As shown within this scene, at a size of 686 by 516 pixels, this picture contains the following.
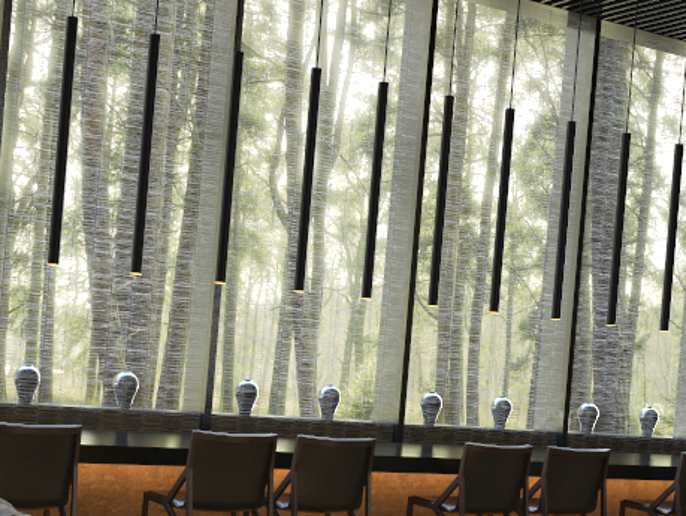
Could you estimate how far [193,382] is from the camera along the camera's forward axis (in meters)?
8.47

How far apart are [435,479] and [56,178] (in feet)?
9.49

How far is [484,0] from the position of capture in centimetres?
994

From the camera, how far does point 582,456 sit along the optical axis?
741cm

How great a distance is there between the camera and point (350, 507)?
675 cm

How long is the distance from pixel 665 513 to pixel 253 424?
2.69 meters

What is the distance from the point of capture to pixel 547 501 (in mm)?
7342

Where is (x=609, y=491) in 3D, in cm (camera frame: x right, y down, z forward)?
(175, 153, 861)

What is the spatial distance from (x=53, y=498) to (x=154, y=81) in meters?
2.33

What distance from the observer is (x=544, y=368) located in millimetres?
9967

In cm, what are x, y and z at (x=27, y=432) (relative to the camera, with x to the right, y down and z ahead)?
(-139, 77, 577)

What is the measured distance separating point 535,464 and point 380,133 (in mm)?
2167

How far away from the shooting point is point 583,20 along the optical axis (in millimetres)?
10263

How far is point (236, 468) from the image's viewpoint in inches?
251

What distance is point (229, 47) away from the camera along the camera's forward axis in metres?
8.67

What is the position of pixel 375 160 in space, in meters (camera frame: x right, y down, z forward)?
(0.19, -0.56, 7.76)

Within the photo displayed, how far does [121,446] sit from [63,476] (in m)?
0.60

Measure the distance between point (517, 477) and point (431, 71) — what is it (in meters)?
3.31
